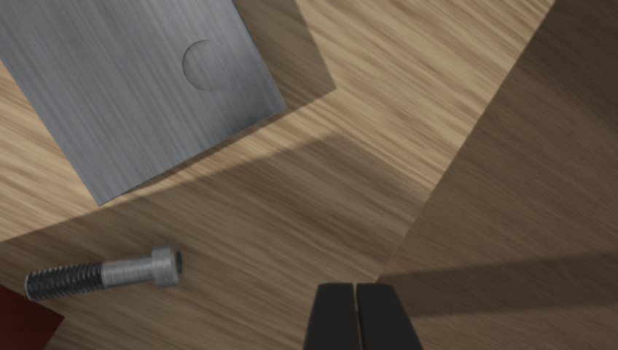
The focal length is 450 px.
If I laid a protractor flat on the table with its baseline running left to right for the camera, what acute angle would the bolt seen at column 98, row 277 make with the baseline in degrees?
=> 7
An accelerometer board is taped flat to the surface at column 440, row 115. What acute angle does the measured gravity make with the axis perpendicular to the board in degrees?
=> 0
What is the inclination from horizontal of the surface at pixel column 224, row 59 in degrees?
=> 0
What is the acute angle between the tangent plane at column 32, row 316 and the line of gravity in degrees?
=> 0
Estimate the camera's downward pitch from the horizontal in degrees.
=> 76
